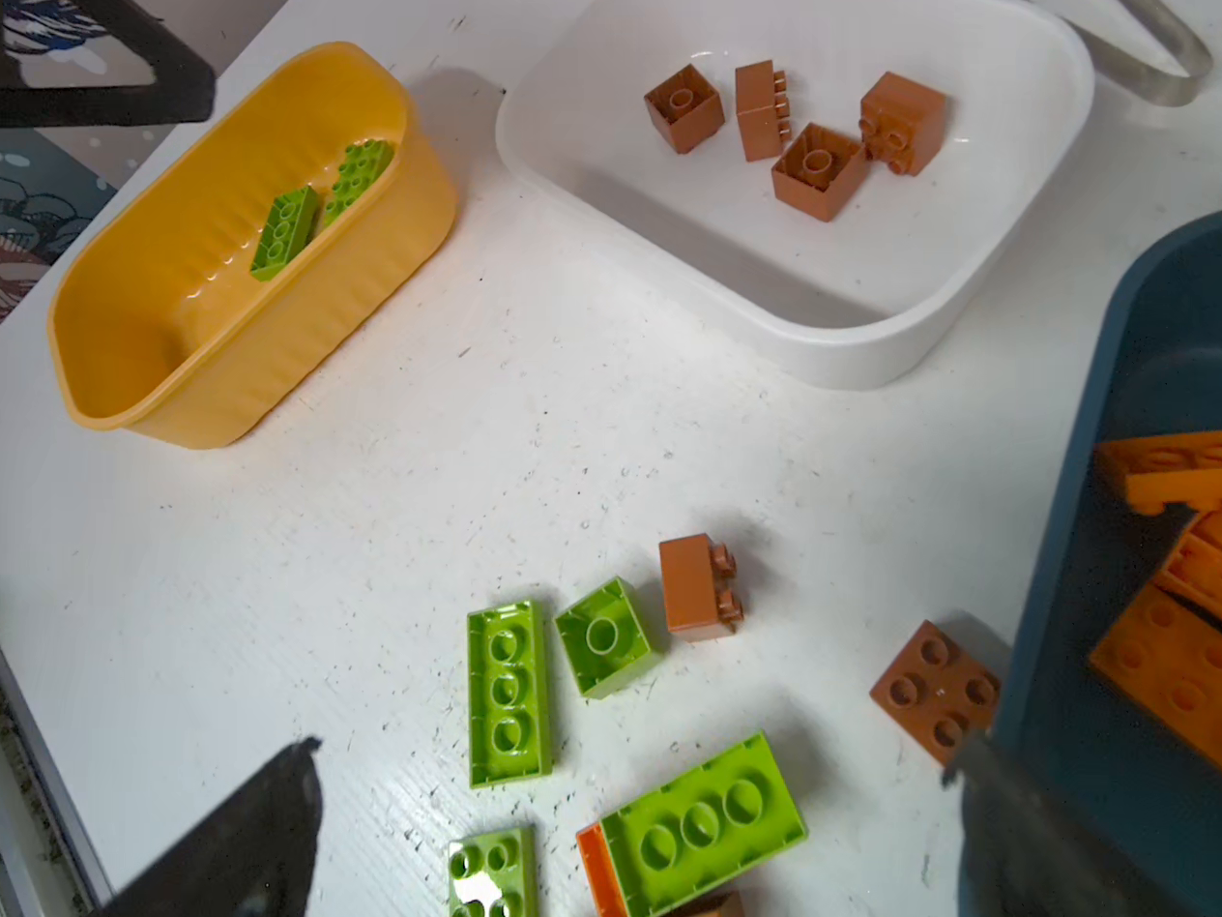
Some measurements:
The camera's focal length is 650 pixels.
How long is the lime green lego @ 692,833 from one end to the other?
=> Roughly 2.5 inches.
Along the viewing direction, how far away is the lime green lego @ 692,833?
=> Roughly 8.5 inches.
